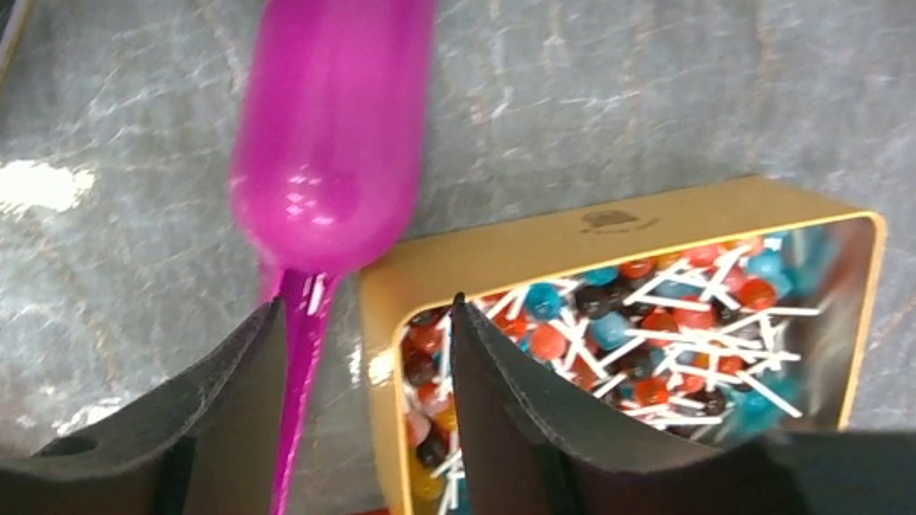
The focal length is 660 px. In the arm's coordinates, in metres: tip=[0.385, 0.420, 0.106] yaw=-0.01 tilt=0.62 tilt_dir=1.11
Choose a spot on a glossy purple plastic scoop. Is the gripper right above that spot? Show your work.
Glossy purple plastic scoop: at (325, 165)
Spot straight below the gripper: (318, 251)
Offset right in the picture: about 0.003 m
Offset up in the picture: about 0.025 m
Picture right, in the arm's axes = (cos(yaw), sin(yaw)) = (cos(-0.01), sin(-0.01)) = (1.000, -0.010)
Picture up, in the arm's axes = (-sin(yaw), cos(yaw)) = (0.010, 1.000)
Move = offset right * picture right + offset up * picture up = 0.003 * (1.000, -0.010) + 0.025 * (0.010, 1.000) = (0.003, 0.025) m
New position = tip + move = (0.385, 0.420) + (0.003, 0.025) = (0.388, 0.445) m
Length of the move = sqrt(0.003^2 + 0.025^2) = 0.025 m
Lined up (within 0.02 m)? 0.025 >= 0.02, so no
